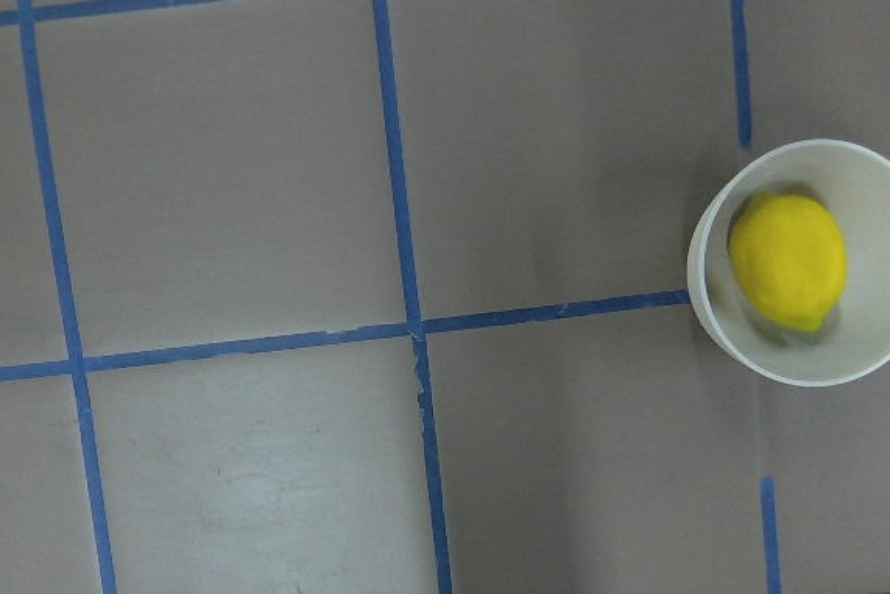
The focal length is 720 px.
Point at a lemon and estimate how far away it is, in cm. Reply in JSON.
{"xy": [787, 245], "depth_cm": 45.4}
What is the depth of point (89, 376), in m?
0.509
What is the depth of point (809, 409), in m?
0.523
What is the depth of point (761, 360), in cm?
47.6
